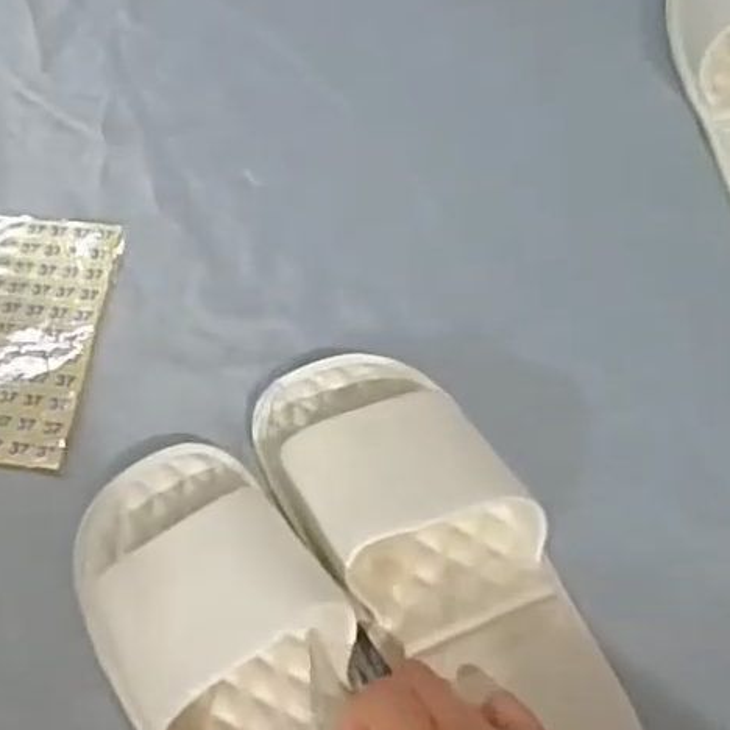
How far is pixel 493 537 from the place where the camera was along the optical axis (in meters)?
0.446

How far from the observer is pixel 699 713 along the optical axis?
1.434 ft

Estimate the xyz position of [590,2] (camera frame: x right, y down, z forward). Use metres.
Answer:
(0.141, -0.236, 0.630)

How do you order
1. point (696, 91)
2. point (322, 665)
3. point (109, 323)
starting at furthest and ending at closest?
point (696, 91)
point (109, 323)
point (322, 665)

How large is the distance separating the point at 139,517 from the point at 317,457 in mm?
87

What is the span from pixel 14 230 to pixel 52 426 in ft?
0.452

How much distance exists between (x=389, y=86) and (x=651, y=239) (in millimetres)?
179

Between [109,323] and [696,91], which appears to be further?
[696,91]

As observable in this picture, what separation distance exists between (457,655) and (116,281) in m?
0.264

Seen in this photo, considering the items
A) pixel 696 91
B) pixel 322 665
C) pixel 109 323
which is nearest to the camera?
pixel 322 665

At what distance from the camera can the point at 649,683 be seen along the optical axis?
1.457ft

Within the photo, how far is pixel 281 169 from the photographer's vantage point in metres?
0.556

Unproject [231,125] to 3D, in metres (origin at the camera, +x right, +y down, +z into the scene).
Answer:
(-0.085, -0.151, 0.571)

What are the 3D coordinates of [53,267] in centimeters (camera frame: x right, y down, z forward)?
(-18.0, -5.7, 51.2)

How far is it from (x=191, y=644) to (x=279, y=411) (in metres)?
0.127

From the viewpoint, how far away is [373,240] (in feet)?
1.764

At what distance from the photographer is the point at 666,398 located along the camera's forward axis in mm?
503

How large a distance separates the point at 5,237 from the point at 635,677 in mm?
397

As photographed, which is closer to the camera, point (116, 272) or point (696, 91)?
point (116, 272)

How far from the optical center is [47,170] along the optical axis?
55.4 cm

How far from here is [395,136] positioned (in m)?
0.568

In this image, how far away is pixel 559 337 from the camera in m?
0.515
